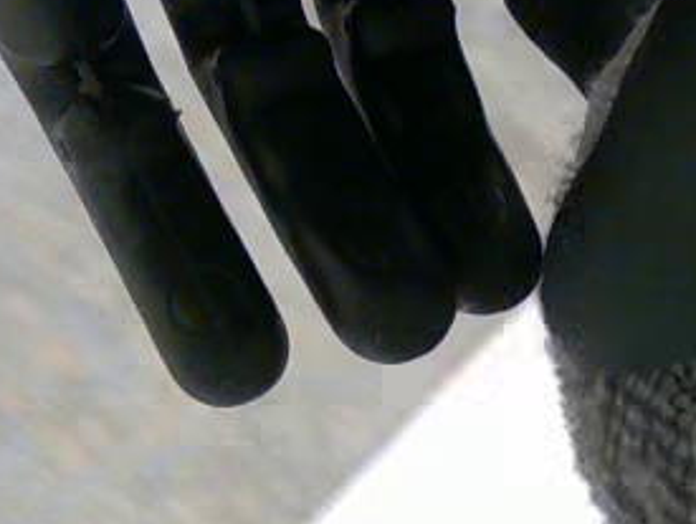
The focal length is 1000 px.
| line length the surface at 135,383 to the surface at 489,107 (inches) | 11.9 |
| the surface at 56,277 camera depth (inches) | 25.8 |
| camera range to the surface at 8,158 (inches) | 25.9 |
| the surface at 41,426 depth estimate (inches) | 25.6 |
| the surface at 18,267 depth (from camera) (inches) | 25.7 |
